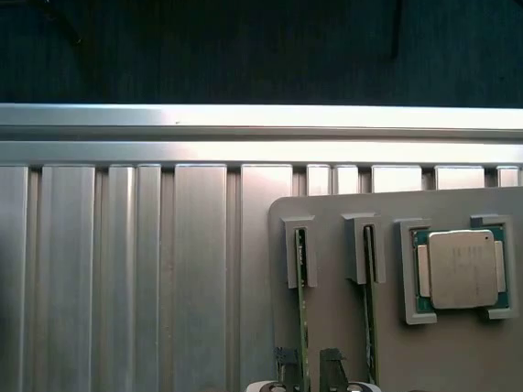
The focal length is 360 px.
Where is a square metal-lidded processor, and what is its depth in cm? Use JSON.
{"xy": [463, 263], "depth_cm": 19.9}
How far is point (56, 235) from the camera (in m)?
0.213
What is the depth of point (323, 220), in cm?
21.3
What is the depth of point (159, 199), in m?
0.217
